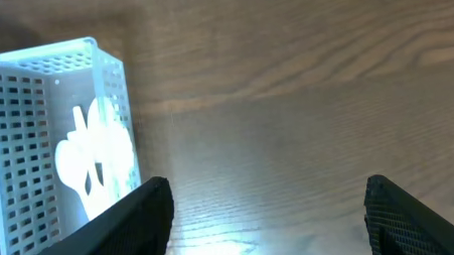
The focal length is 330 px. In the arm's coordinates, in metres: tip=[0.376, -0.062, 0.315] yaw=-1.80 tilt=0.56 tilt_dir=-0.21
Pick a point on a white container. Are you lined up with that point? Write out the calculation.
White container: pixel (45, 79)
Going straight down, the gripper lands at: (266, 142)
Error right in the picture ≈ -0.286 m
Error up in the picture ≈ 0.077 m
Picture right, in the arm's axes = (cos(yaw), sin(yaw)) = (cos(-1.80), sin(-1.80)) = (-0.227, -0.974)
Picture up, in the arm's axes = (-sin(yaw), cos(yaw)) = (0.974, -0.227)
Move = error right × picture right + error up × picture up = -0.286 × (-0.227, -0.974) + 0.077 × (0.974, -0.227) = (0.140, 0.261) m
Target = tip + move = (0.376, -0.062) + (0.140, 0.261) = (0.516, 0.199) m
Distance to move = √(0.140² + 0.261²) = 0.296 m
Lined up (within 0.02 m)? 0.296 ≥ 0.02, so no
